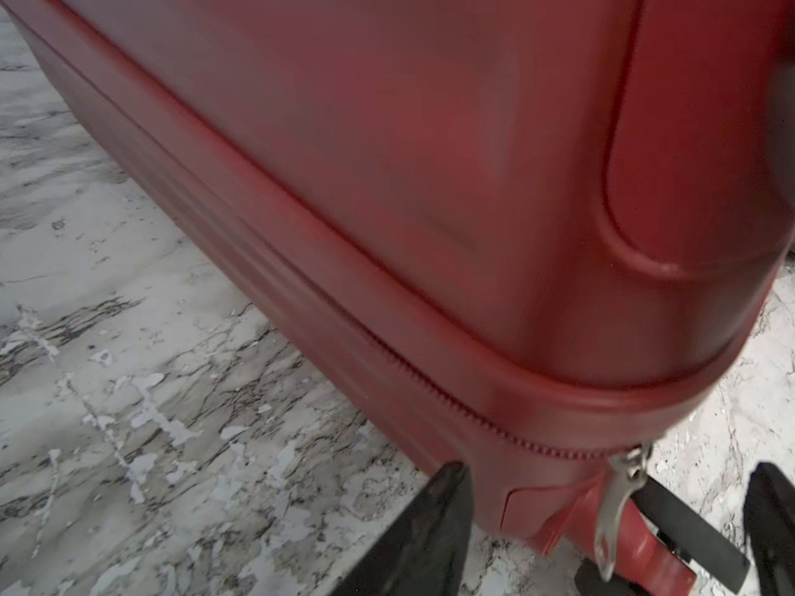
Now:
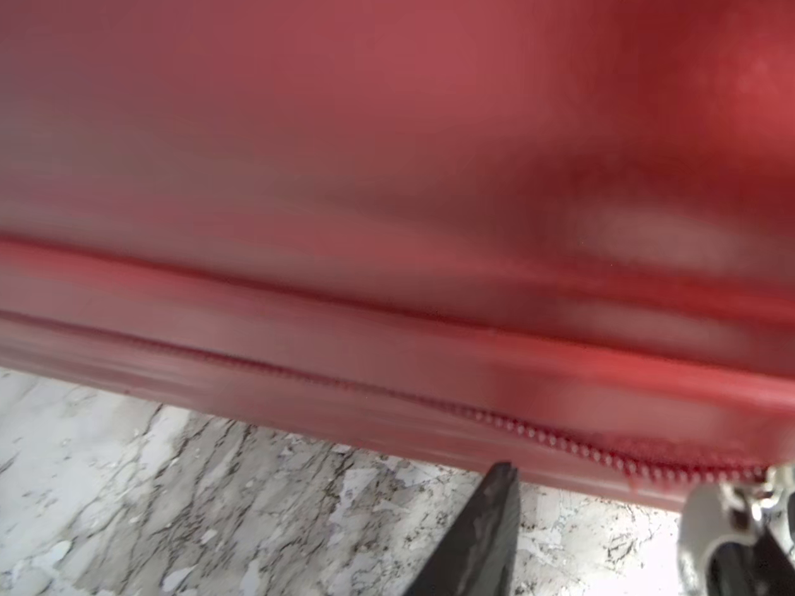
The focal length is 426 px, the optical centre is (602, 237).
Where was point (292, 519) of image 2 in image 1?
[330, 419]
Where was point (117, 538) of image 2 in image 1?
[198, 385]
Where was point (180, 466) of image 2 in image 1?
[258, 348]
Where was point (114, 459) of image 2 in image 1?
[212, 326]
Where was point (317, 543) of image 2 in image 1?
[344, 445]
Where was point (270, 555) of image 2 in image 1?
[306, 441]
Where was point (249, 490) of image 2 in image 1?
[304, 385]
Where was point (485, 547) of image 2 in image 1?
on the gripper
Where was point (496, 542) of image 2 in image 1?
on the gripper
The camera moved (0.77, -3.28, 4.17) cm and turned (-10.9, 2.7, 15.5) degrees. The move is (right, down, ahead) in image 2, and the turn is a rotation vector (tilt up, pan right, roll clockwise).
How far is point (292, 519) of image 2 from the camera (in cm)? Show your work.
Same point in image 1: (330, 419)
Lens distortion: small, but non-square pixels can throw off triangulation
Depth by eye ≈ 17.8 cm
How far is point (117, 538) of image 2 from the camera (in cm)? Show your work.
Same point in image 1: (198, 385)
Lens distortion: small, but non-square pixels can throw off triangulation
Depth by eye ≈ 16.9 cm
